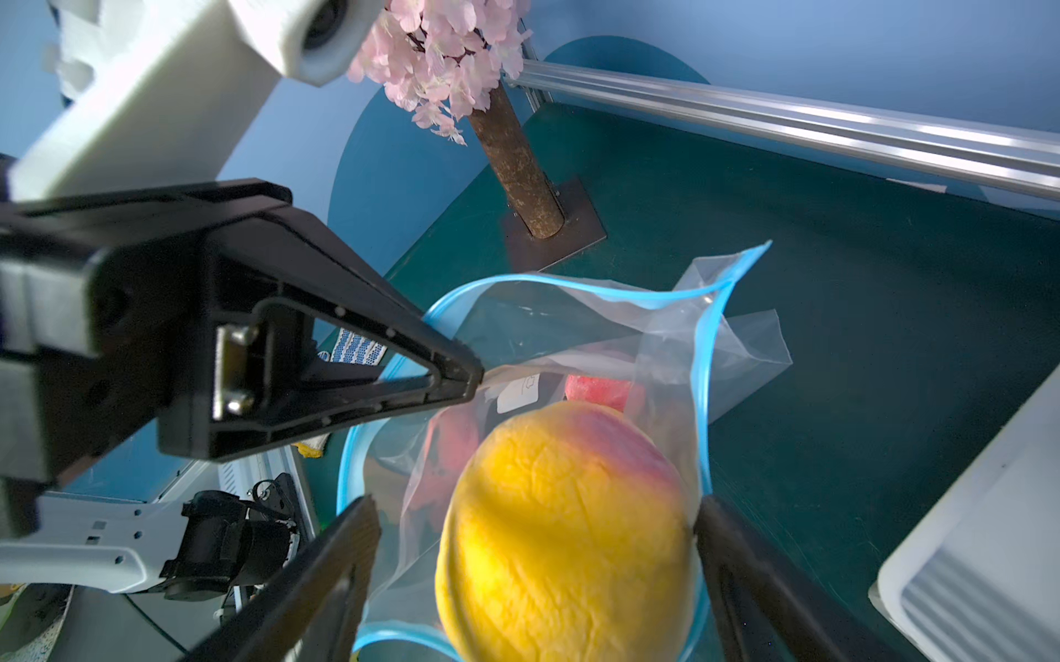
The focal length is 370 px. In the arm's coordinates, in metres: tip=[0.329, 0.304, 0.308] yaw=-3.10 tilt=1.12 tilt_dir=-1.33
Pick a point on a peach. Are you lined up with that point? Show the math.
Peach: at (568, 515)
Where the gripper would land if lowered straight down: (532, 523)
Offset right in the picture ≈ 0.011 m
Offset up in the picture ≈ 0.001 m
Picture right, in the arm's axes = (cos(yaw), sin(yaw)) = (cos(-3.10), sin(-3.10)) = (-0.999, -0.042)
Picture up, in the arm's axes = (-sin(yaw), cos(yaw)) = (0.042, -0.999)
Move = offset right * picture right + offset up * picture up = 0.011 * (-0.999, -0.042) + 0.001 * (0.042, -0.999) = (-0.011, -0.001) m
New position = tip + move = (0.329, 0.304) + (-0.011, -0.001) = (0.318, 0.303) m
Length of the move = sqrt((-0.011)^2 + (-0.001)^2) = 0.011 m
Lined up (within 0.02 m)? 0.011 < 0.02, so yes
